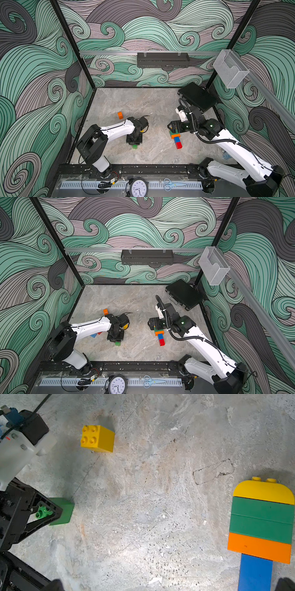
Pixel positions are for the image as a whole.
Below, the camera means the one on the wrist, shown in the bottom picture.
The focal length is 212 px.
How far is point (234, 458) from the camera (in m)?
0.28
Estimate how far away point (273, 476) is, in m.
0.27
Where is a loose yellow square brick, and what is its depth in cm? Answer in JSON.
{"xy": [97, 438], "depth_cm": 31.9}
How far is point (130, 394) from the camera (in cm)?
34.9
